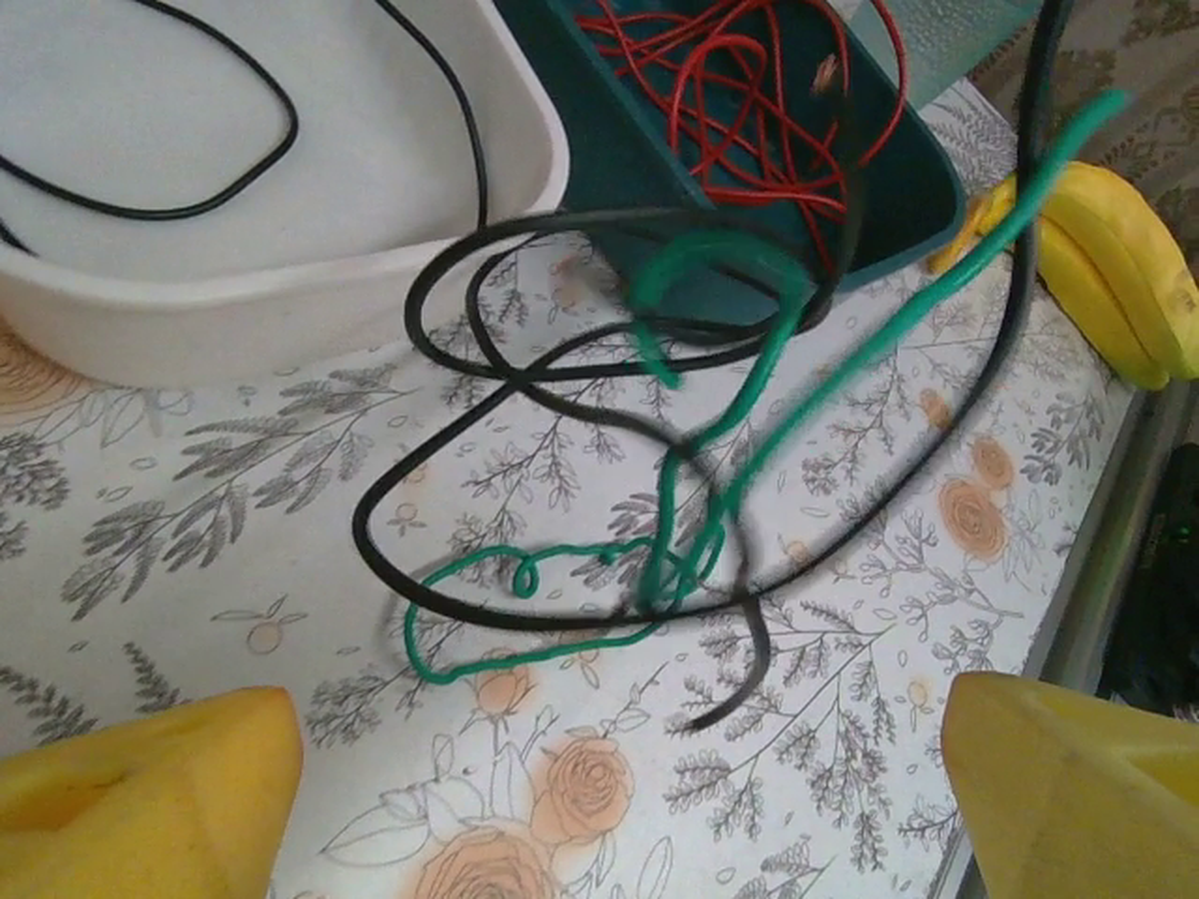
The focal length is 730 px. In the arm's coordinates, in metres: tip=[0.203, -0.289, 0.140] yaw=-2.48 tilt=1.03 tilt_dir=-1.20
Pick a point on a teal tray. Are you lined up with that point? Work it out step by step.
Teal tray: pixel (622, 160)
Spot straight below the gripper: (423, 793)
Error right in the picture: about 0.036 m
Error up in the picture: about 0.199 m
Picture right, in the arm's axes = (cos(yaw), sin(yaw)) = (cos(-2.48), sin(-2.48)) = (-0.789, -0.614)
Picture up, in the arm's axes = (-sin(yaw), cos(yaw)) = (0.614, -0.789)
Move = error right * picture right + error up * picture up = 0.036 * (-0.789, -0.614) + 0.199 * (0.614, -0.789) = (0.094, -0.179) m
Target = tip + move = (0.203, -0.289) + (0.094, -0.179) = (0.297, -0.468) m
Distance to move = sqrt(0.094^2 + (-0.179)^2) = 0.202 m
Lined up (within 0.02 m)? 0.202 >= 0.02, so no
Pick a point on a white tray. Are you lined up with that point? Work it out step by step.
White tray: pixel (126, 107)
Spot straight below the gripper: (423, 793)
Error right in the picture: about -0.121 m
Error up in the picture: about 0.198 m
Picture right, in the arm's axes = (cos(yaw), sin(yaw)) = (cos(-2.48), sin(-2.48)) = (-0.789, -0.614)
Picture up, in the arm's axes = (-sin(yaw), cos(yaw)) = (0.614, -0.789)
Move = error right * picture right + error up * picture up = -0.121 * (-0.789, -0.614) + 0.198 * (0.614, -0.789) = (0.217, -0.082) m
Target = tip + move = (0.203, -0.289) + (0.217, -0.082) = (0.420, -0.371) m
Distance to move = sqrt(0.217^2 + (-0.082)^2) = 0.232 m
Lined up (within 0.02 m)? 0.232 >= 0.02, so no
